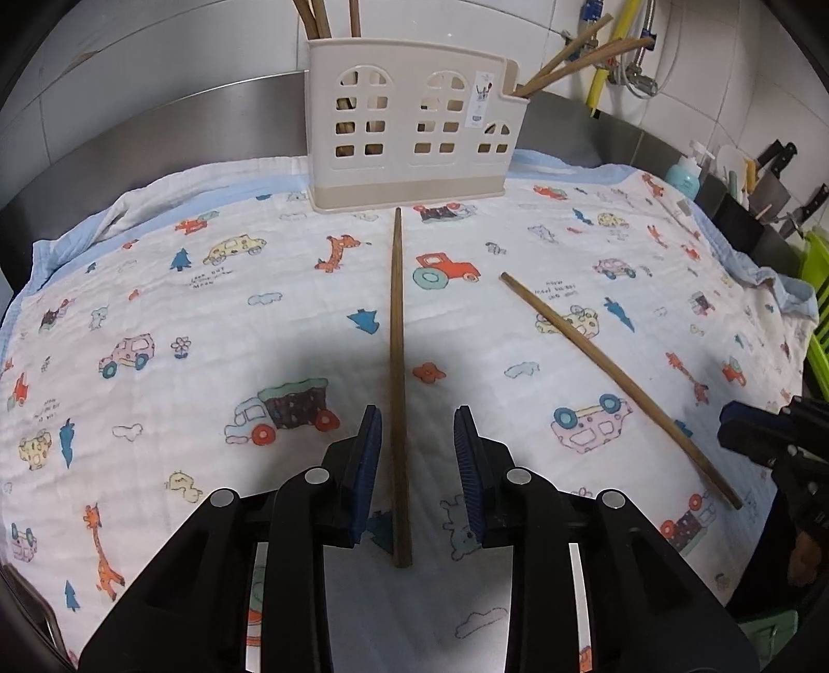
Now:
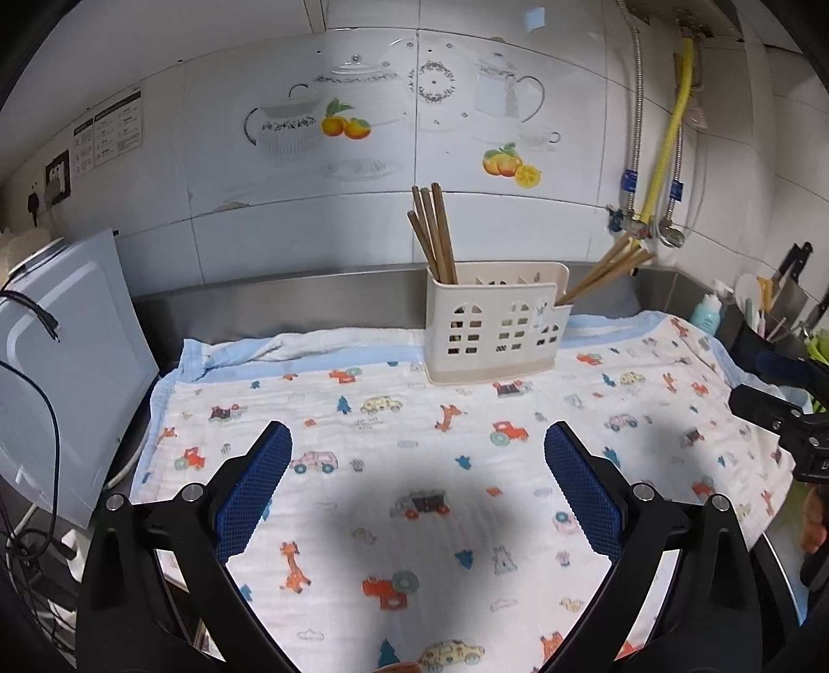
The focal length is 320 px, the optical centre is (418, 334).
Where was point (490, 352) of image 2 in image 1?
[405, 154]
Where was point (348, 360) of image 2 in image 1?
[205, 205]
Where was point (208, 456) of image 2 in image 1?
[31, 381]
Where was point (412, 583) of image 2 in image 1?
hidden
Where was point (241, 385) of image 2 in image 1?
[77, 274]
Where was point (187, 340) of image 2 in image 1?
[36, 243]
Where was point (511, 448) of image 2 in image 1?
[453, 291]
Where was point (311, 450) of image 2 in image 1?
[127, 336]
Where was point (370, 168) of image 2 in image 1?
out of view
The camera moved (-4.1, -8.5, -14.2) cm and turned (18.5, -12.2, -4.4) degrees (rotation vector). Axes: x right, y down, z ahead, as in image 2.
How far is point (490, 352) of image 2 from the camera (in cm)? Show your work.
In image 1: (405, 154)
Lens distortion: too large to triangulate
Estimated depth ≈ 39.5 cm
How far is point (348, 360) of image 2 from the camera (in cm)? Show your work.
In image 1: (205, 205)
Lens distortion: too large to triangulate
Estimated depth ≈ 44.6 cm
